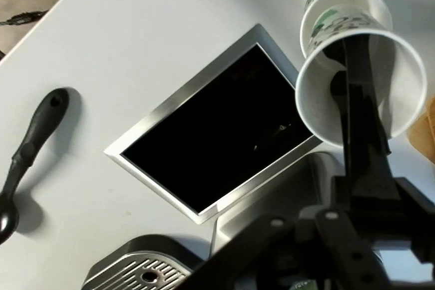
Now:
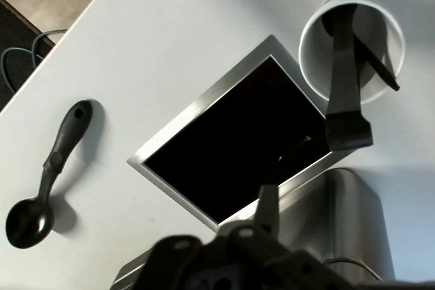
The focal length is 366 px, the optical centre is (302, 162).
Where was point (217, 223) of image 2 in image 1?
[196, 212]
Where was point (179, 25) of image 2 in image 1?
[166, 12]
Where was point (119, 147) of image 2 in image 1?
[96, 138]
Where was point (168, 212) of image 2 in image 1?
[145, 204]
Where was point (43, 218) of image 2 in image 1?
[5, 217]
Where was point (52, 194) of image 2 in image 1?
[17, 190]
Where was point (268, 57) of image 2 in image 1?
[255, 45]
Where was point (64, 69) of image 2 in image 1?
[39, 56]
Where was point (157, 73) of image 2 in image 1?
[141, 61]
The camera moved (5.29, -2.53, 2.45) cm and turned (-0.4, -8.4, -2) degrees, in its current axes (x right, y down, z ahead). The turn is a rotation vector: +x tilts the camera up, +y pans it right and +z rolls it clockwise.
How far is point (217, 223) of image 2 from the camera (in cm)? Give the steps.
In image 1: (196, 212)
Lens distortion: small
Corrected for the turn = (196, 212) rotated by (0.4, 8.4, 2) degrees = (251, 205)
Shift in x = 251 − 217 = 34 px
Pixels from centre = 251 − 302 = -51 px
Depth = (focal length × move right − pixels from centre × move ahead) / shift = (366 × 5.29 − (-51) × 2.45) / 34 = (1936.14 − (-124.95)) / 34 = 2061.09 / 34 = 60.6 cm
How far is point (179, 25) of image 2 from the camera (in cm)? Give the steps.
In image 1: (166, 12)
Lens distortion: small
Corrected for the turn = (166, 12) rotated by (0.4, 8.4, 2) degrees = (229, 12)
Shift in x = 229 − 179 = 50 px
Pixels from centre = 229 − 302 = -73 px
Depth = (focal length × move right − pixels from centre × move ahead) / shift = (366 × 5.29 − (-73) × 2.45) / 50 = (1936.14 − (-178.85)) / 50 = 2114.99 / 50 = 42.3 cm
